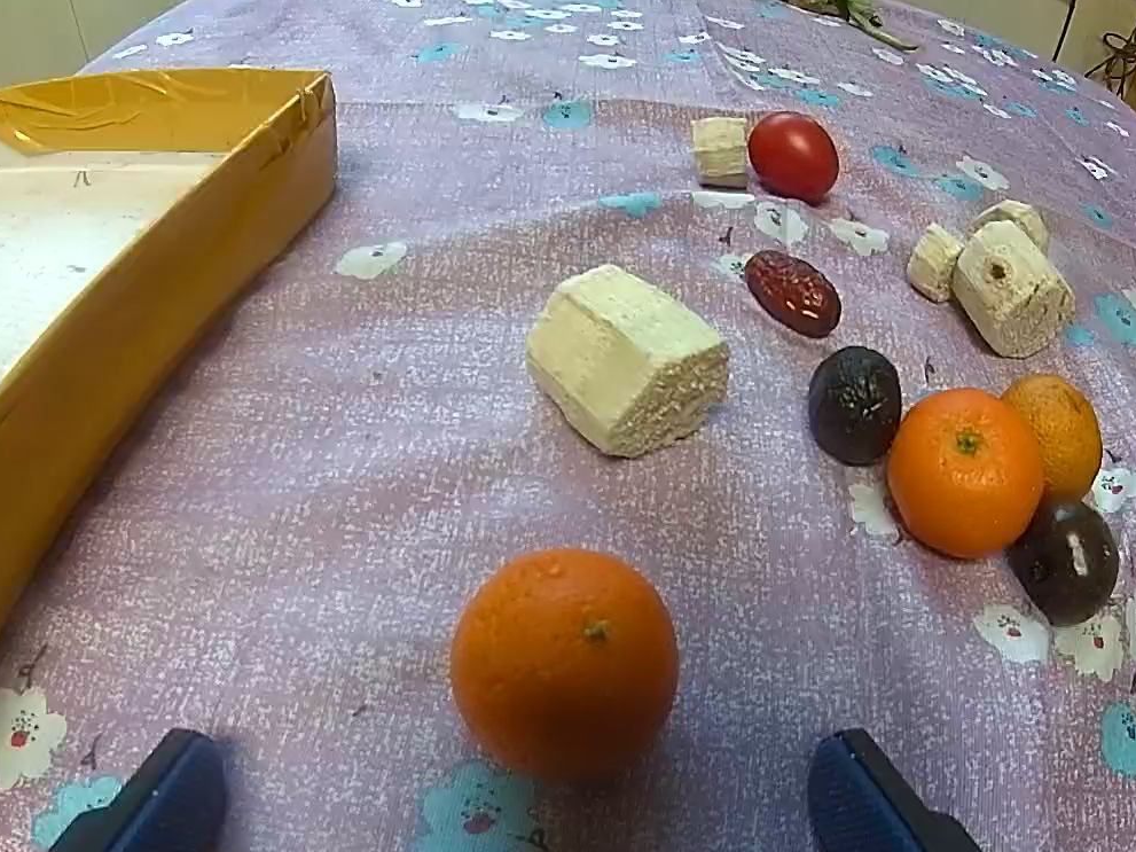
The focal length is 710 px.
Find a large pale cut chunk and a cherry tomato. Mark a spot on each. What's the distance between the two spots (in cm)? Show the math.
Large pale cut chunk: pixel (629, 365), depth ≈ 12.7 cm
Cherry tomato: pixel (789, 148), depth ≈ 18.7 cm
Gap across the image ≈ 11.2 cm
Depth gap = 18.7 - 12.7 = 6.0 cm
Straight-line distance = √(gap across the image² + depth gap²) = √(11.2² + 6.0²) = 12.7 cm
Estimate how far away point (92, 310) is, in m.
0.12
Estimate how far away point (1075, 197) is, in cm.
24.4
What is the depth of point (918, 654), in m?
0.12
